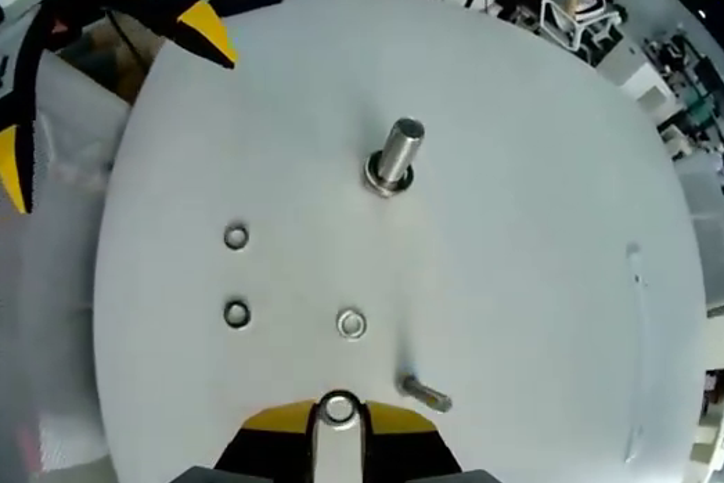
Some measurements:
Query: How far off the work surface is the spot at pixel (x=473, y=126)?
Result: 0mm
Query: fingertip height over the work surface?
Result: 55mm
